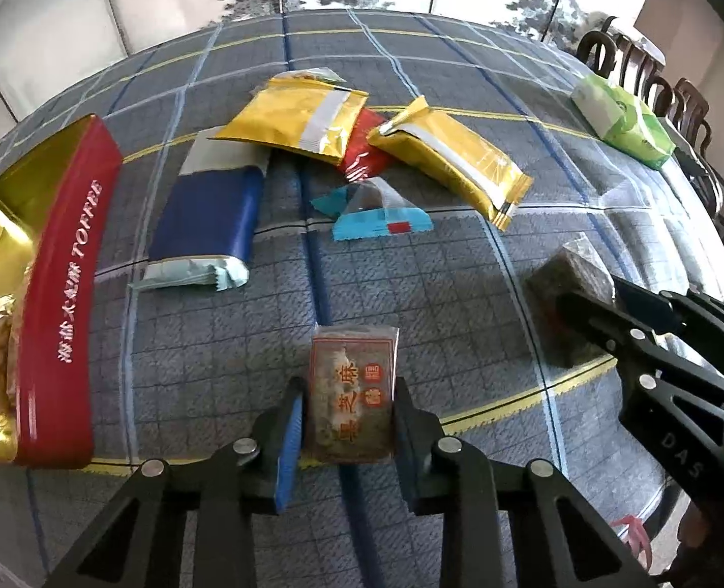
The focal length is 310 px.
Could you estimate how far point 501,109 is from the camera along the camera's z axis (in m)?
0.237

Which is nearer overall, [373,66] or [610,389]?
[610,389]

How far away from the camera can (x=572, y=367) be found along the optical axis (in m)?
0.140

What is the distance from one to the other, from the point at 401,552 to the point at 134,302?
17.8 cm

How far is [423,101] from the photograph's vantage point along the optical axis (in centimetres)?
19.5

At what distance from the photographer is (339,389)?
10.4 centimetres

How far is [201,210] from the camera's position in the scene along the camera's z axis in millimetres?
143

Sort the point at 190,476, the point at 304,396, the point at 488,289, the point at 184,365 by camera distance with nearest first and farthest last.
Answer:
the point at 190,476 → the point at 304,396 → the point at 184,365 → the point at 488,289

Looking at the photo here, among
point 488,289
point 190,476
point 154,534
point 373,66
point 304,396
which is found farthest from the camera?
point 373,66

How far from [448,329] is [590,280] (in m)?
0.077

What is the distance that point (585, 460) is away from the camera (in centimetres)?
11.9

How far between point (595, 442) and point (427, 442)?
12.7cm

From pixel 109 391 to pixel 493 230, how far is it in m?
0.230

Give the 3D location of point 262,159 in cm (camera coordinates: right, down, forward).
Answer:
(-5.7, -7.8, 16.4)

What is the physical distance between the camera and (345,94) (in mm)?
187

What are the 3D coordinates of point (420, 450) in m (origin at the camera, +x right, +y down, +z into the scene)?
(0.016, 0.041, 0.075)

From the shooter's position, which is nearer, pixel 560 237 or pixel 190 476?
pixel 190 476

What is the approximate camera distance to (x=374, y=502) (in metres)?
0.107

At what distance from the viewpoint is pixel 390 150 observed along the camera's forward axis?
0.573 feet

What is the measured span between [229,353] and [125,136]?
0.778 ft

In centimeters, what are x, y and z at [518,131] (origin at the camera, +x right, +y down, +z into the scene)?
(13.8, -14.3, 22.3)

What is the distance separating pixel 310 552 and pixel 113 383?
0.124 m

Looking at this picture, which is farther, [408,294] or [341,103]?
[341,103]
